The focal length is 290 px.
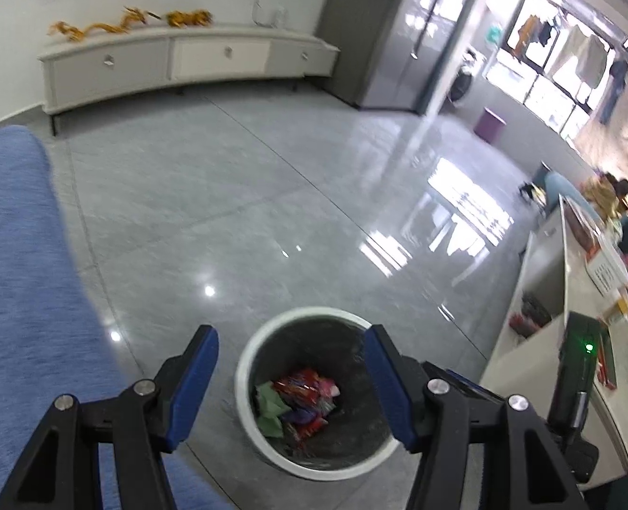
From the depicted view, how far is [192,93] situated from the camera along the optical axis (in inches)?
55.03

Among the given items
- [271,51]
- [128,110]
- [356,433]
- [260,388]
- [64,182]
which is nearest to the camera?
[356,433]

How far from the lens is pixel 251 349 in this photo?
0.359 meters

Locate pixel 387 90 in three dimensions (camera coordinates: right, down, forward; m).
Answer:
(0.570, -1.222, 1.901)

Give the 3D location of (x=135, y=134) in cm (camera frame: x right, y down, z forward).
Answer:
(-75.8, -52.0, 100.7)

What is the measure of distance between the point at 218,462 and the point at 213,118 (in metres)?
1.379

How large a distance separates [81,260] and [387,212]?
3.519 ft

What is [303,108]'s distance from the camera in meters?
1.625

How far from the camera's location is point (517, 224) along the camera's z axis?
5.327ft

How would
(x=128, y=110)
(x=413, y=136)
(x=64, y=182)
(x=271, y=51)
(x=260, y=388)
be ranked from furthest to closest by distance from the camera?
(x=413, y=136) > (x=271, y=51) > (x=128, y=110) > (x=64, y=182) > (x=260, y=388)

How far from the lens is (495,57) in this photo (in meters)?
2.602

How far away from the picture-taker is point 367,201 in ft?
3.734

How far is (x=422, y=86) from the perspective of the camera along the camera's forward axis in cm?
217.0

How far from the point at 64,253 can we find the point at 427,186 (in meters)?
1.538

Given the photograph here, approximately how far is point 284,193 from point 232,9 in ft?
4.350

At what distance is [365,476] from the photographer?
492 millimetres

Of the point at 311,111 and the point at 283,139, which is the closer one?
the point at 283,139

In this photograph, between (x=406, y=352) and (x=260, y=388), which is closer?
(x=260, y=388)

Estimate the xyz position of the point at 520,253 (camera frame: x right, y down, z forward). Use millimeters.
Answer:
(1159, -4, 1337)

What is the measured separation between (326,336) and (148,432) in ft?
1.363

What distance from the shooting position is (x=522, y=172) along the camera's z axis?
2822 millimetres

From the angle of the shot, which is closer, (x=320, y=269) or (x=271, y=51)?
(x=320, y=269)

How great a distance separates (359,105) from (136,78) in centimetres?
144.9
